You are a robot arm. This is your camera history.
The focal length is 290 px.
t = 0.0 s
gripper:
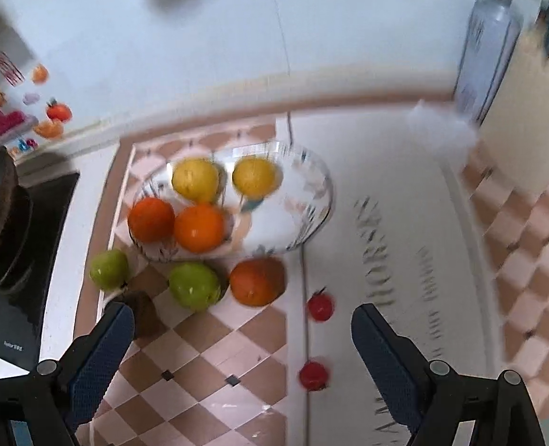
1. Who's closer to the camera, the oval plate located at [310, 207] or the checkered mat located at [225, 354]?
The checkered mat sits closer.
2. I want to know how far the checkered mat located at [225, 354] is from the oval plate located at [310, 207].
20.2 cm or so.
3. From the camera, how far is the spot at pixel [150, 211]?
34.0 cm.
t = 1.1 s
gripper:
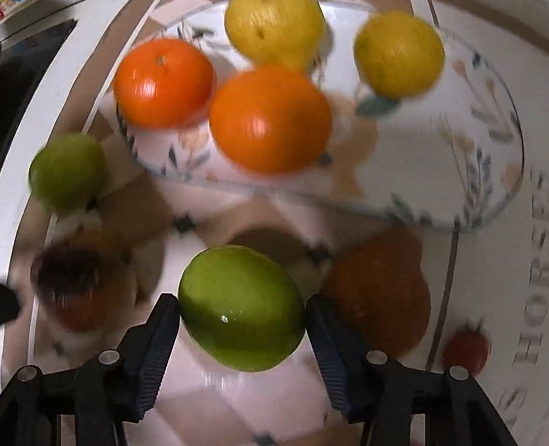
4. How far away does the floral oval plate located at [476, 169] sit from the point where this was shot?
Maybe 14.9 cm.
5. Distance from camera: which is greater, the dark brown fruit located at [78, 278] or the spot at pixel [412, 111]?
The spot at pixel [412, 111].
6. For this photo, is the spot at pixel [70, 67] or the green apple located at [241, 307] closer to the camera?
That's the green apple located at [241, 307].
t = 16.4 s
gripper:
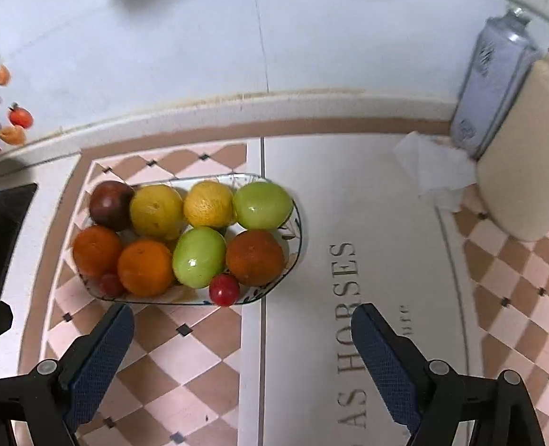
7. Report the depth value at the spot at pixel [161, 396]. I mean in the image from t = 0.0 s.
28.7 cm, roughly.
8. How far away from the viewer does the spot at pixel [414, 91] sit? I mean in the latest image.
Roughly 38.3 cm from the viewpoint.
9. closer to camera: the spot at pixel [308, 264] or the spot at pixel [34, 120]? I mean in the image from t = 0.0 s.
The spot at pixel [308, 264], I think.
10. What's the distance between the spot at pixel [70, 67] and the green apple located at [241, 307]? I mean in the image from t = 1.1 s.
Estimated: 31.0 cm.
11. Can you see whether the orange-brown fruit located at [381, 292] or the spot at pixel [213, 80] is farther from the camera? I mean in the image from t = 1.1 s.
The spot at pixel [213, 80] is more distant.
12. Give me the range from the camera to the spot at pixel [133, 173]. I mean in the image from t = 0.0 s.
That's 45.4 cm.
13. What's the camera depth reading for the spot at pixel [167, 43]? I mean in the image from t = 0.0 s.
The depth is 35.7 cm.
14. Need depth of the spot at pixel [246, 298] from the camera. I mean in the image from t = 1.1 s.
10.2 cm or so.
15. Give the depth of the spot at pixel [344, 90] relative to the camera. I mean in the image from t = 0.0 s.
About 45.0 cm from the camera.
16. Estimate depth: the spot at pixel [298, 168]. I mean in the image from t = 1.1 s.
About 13.6 cm from the camera.
